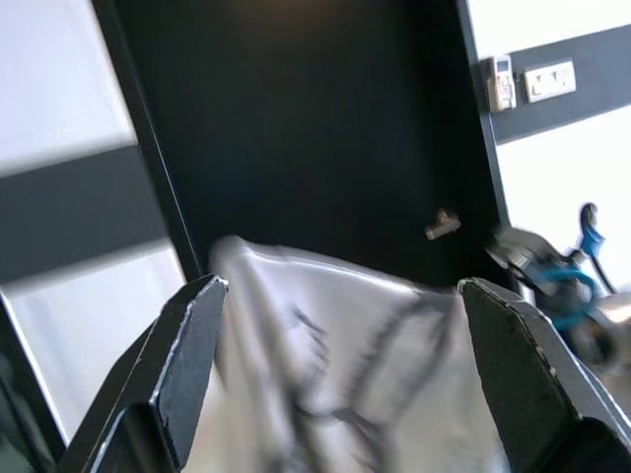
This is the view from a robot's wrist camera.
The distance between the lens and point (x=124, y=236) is 85cm.
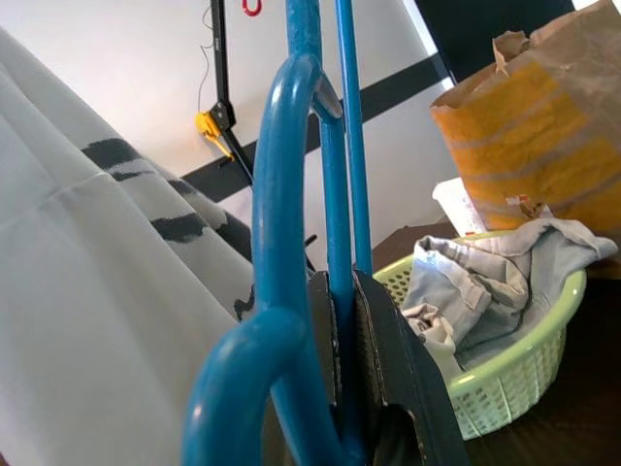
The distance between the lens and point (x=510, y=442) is 29cm.
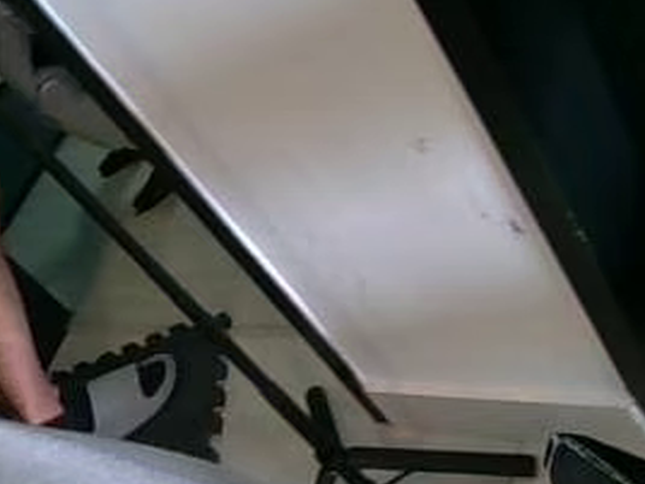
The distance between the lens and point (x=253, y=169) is 89cm.
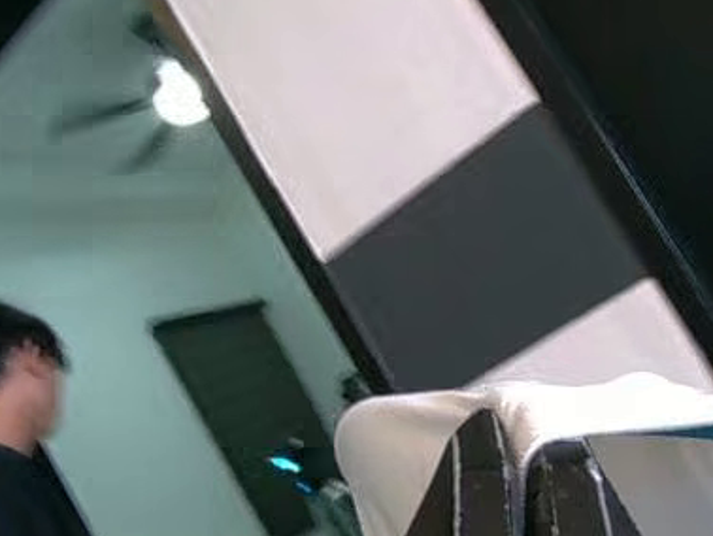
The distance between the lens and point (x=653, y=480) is 11cm.
